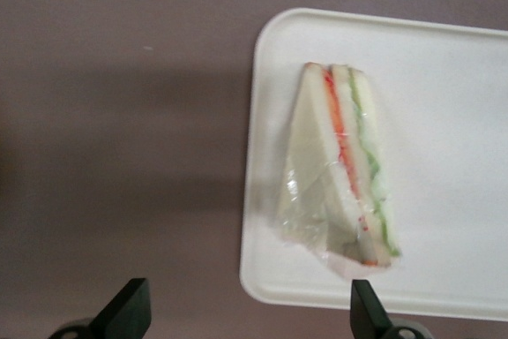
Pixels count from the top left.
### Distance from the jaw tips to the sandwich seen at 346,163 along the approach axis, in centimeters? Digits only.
12.9

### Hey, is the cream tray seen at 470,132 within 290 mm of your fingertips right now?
Yes.

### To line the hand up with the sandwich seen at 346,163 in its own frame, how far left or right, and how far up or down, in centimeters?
6.9 right and 3.9 up

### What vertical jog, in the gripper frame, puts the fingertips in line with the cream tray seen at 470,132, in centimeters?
6.5 up

